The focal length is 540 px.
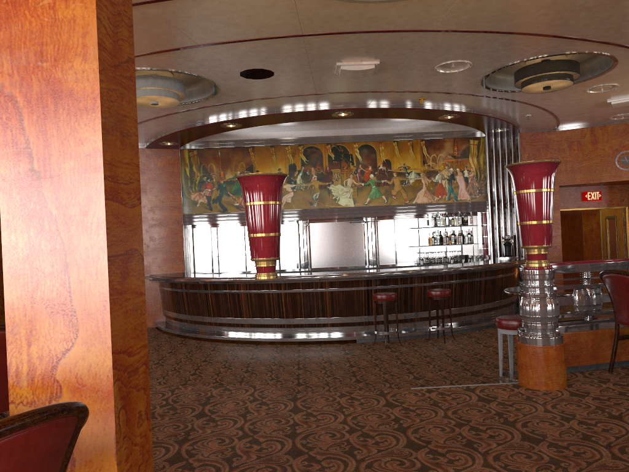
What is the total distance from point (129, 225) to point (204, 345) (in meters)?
7.04

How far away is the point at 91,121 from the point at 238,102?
652 cm

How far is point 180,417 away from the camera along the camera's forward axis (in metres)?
3.61

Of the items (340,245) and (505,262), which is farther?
(340,245)

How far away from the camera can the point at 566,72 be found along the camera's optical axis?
6.88 meters

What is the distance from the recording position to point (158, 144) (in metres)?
10.5

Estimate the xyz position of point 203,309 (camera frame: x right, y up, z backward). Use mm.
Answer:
(-1864, -1101, -9105)

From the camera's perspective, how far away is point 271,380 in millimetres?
6097

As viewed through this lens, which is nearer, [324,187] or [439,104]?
[439,104]

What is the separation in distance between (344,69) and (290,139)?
15.5ft

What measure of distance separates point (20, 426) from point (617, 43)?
6.98 m

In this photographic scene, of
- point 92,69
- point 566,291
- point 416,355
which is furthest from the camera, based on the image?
point 416,355

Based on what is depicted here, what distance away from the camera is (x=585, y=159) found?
424 inches

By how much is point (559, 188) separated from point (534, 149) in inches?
44.2

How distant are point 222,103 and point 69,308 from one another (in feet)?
21.9

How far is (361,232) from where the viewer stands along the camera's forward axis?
11393 mm

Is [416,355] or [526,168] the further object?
[416,355]

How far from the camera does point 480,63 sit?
6.63 m

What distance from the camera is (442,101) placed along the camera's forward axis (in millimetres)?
8365

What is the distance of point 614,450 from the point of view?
2.75 m

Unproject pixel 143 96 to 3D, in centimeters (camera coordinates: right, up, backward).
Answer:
(-213, 183, -677)

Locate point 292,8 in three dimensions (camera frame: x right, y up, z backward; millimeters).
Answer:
(-199, 2087, -4835)

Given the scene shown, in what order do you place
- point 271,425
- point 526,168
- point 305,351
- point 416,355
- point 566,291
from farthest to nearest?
point 305,351 → point 416,355 → point 566,291 → point 526,168 → point 271,425
